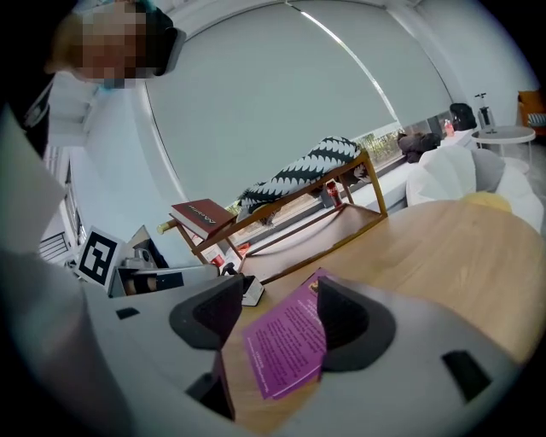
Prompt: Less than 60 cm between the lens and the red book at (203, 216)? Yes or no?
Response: yes

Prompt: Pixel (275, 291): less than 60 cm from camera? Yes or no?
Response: yes

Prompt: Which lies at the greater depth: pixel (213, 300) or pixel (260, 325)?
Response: Pixel (260, 325) is the more distant one.

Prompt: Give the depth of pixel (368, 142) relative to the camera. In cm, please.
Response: It's about 89.8 cm away.

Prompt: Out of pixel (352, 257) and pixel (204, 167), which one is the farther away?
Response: Pixel (204, 167), by depth.

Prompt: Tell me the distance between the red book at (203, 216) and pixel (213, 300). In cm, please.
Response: 45.6 cm

